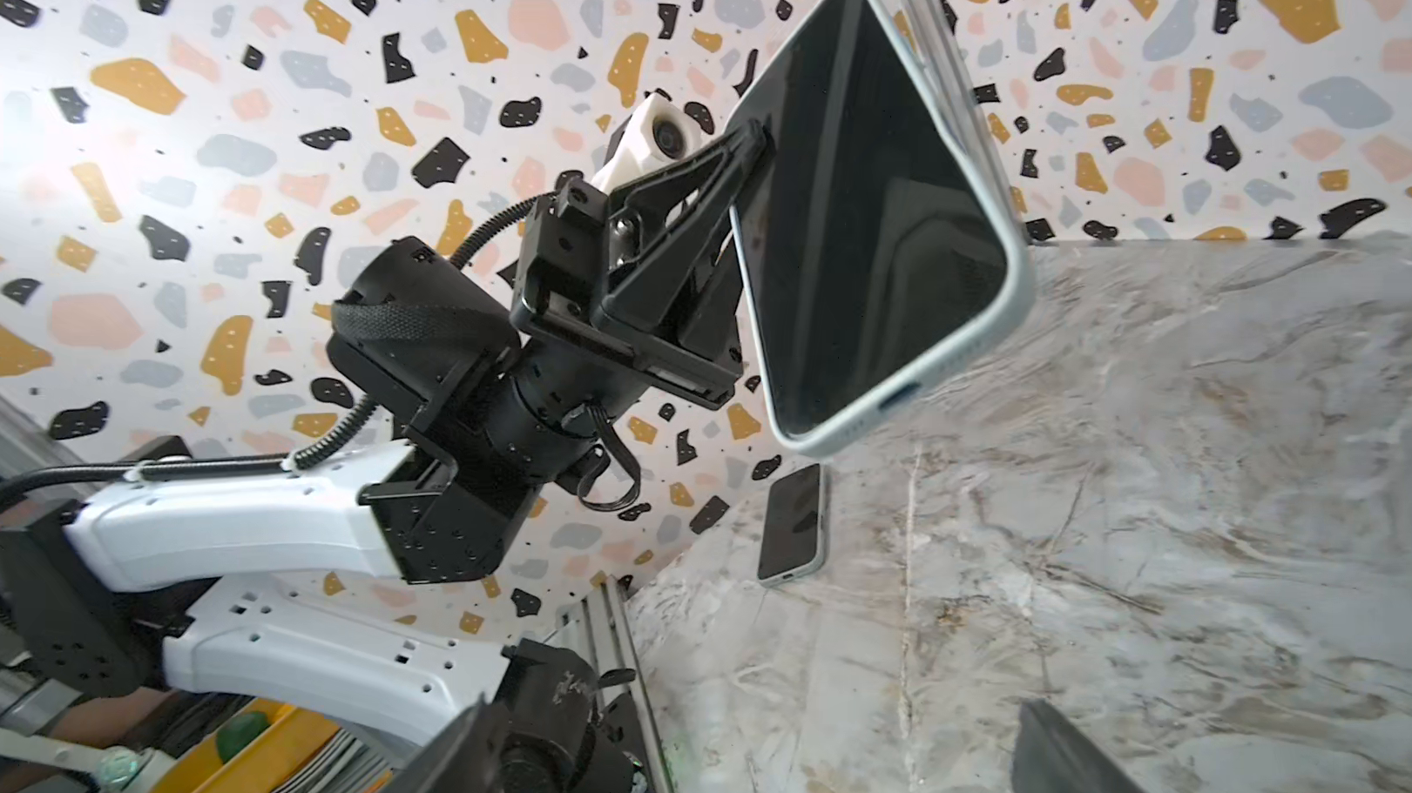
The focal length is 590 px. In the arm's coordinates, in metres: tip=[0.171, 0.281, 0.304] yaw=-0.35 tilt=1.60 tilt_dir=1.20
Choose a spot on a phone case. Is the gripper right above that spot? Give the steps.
Phone case: at (999, 320)
Spot straight below the gripper: below the picture
Error right in the picture ≈ 0.068 m
Error up in the picture ≈ 0.049 m
Picture right, in the arm's axes = (cos(yaw), sin(yaw)) = (cos(-0.35), sin(-0.35)) = (0.939, -0.343)
Picture up, in the arm's axes = (-sin(yaw), cos(yaw)) = (0.343, 0.939)
Move = error right · picture right + error up · picture up = 0.068 · (0.939, -0.343) + 0.049 · (0.343, 0.939) = (0.081, 0.023) m
New position = tip + move = (0.171, 0.281) + (0.081, 0.023) = (0.252, 0.304) m
Distance to move = √(0.081² + 0.023²) = 0.084 m
Lined up (within 0.02 m)? 0.084 ≥ 0.02, so no
